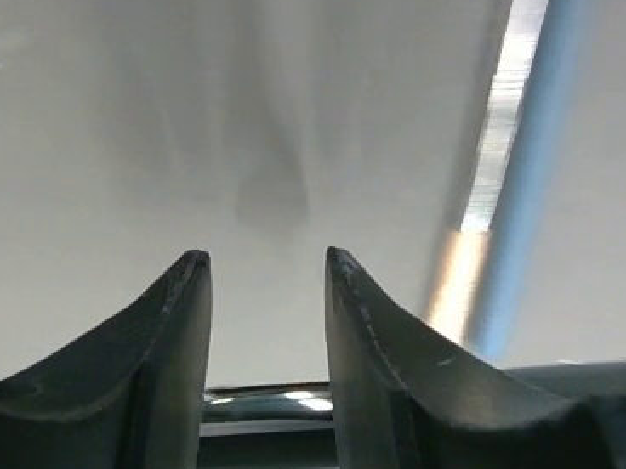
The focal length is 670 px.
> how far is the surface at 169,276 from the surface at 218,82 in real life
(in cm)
4.7
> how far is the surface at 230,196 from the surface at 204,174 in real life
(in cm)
0.9
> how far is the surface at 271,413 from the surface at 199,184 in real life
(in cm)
9.1
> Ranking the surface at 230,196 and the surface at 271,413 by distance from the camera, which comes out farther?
surface at 271,413
